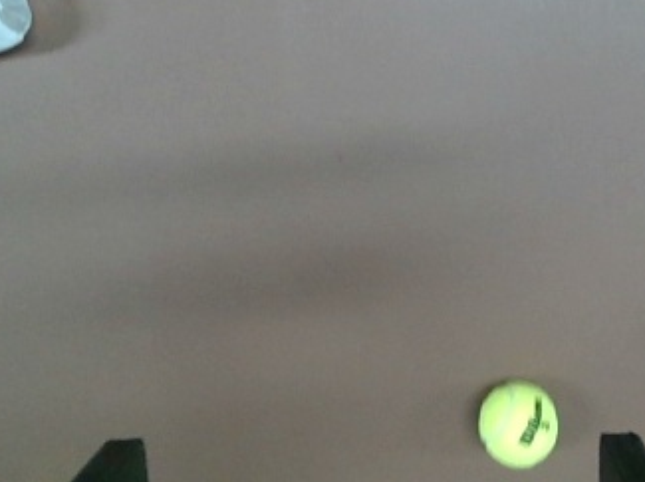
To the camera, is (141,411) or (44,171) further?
(141,411)

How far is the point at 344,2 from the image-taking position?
624 millimetres

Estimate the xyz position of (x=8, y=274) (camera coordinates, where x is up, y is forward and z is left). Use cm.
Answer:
(-2.8, 74.3, 28.1)

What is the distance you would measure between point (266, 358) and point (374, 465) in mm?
144

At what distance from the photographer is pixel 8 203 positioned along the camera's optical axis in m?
0.723

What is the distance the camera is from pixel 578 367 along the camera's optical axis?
68.2cm

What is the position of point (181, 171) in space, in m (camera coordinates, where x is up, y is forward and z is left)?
(0.062, 0.689, 0.121)

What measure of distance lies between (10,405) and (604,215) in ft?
1.895

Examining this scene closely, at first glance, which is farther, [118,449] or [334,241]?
[334,241]

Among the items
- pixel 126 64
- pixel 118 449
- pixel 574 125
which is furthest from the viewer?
pixel 126 64

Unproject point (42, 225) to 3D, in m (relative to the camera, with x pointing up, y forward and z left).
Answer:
(0.016, 0.724, 0.247)

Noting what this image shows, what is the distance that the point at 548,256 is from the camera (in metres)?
0.657

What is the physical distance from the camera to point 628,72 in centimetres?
60.1

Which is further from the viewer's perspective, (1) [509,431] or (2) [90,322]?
(2) [90,322]

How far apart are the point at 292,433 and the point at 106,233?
251 millimetres

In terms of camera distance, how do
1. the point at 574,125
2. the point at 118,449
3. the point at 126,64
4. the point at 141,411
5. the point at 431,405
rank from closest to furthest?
1. the point at 118,449
2. the point at 574,125
3. the point at 126,64
4. the point at 431,405
5. the point at 141,411

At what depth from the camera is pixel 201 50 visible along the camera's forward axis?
655mm

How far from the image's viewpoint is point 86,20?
2.180ft

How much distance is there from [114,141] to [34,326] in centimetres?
19.4

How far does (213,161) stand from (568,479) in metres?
0.437

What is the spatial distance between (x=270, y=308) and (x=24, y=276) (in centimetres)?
22.6

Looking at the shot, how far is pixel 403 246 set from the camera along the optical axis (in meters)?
0.676

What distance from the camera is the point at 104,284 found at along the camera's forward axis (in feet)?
2.398
